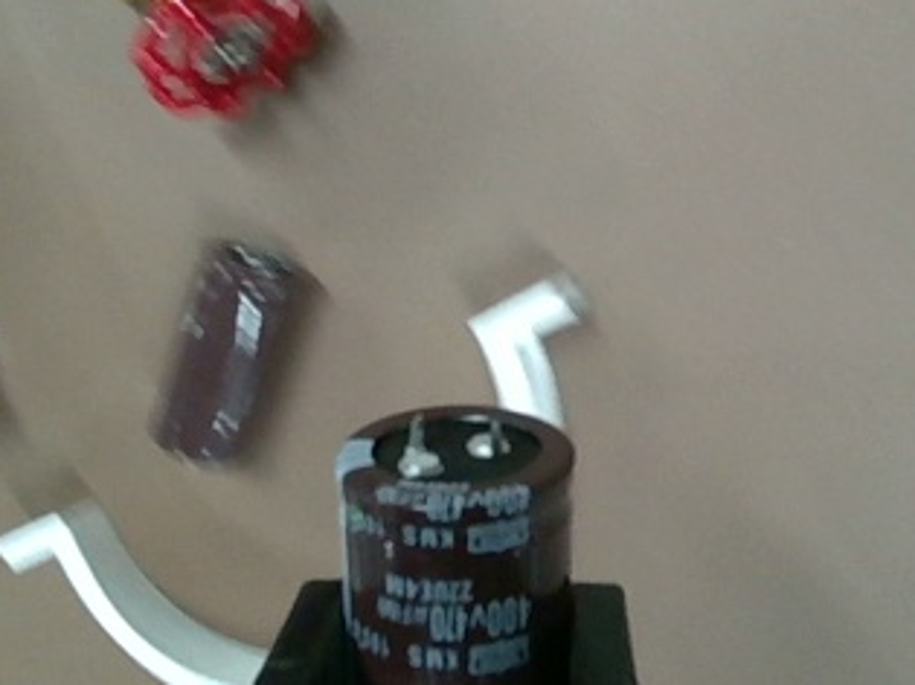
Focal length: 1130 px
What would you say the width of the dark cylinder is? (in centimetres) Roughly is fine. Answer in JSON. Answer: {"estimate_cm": 3}
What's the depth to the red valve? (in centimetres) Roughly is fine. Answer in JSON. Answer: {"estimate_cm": 30}
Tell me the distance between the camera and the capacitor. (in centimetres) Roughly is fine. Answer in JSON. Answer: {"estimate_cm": 14}
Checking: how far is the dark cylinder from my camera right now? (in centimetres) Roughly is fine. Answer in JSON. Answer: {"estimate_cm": 33}
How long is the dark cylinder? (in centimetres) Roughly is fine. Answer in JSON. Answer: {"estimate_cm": 7}
